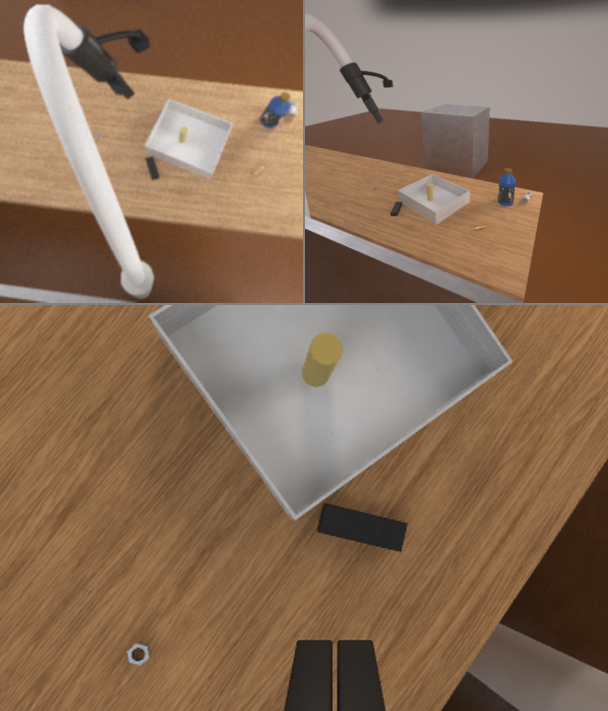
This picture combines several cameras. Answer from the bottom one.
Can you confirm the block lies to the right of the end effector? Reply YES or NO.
YES
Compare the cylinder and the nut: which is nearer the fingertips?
Pretty sure it's the cylinder.
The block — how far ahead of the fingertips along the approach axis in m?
Estimated 0.31 m.
